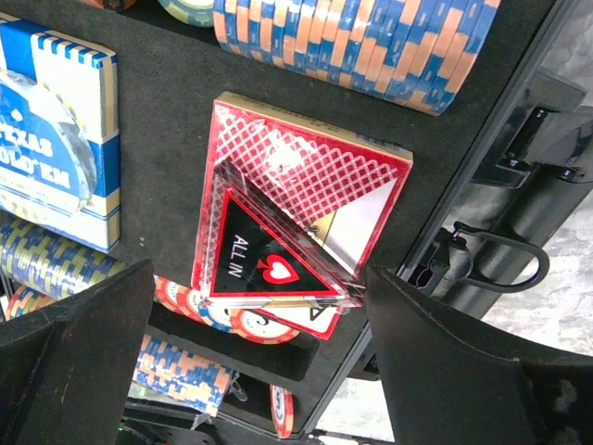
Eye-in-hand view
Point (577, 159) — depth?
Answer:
14.4 centimeters
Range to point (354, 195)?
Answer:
13.3 centimeters
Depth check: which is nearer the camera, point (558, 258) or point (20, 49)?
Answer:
point (20, 49)
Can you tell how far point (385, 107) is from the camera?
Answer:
12.4 centimeters
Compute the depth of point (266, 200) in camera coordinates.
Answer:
14.0 centimeters
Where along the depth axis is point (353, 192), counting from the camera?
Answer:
13.3 centimeters
